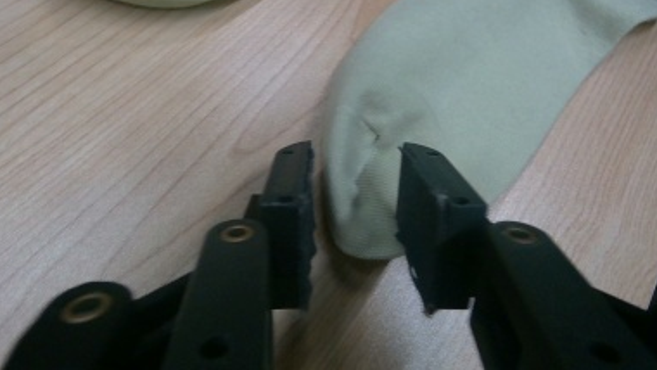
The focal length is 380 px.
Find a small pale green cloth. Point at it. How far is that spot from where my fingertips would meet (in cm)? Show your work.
Where the fingertips would meet: at (353, 187), depth ~ 11.4 cm
Small pale green cloth: at (460, 75), depth ~ 13.0 cm
Forward = object depth - fingertip depth = 13.0 - 11.4 = 1.6 cm
Right of the fingertips ~ 3.9 cm
Down from the fingertips ~ -3.8 cm
Straight-line distance = sqrt(forward**2 + right**2 + down**2) = sqrt(1.6**2 + 3.9**2 + (-3.8)**2) = 5.7 cm
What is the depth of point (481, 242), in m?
0.071
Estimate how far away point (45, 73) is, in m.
0.115
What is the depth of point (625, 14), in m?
0.142
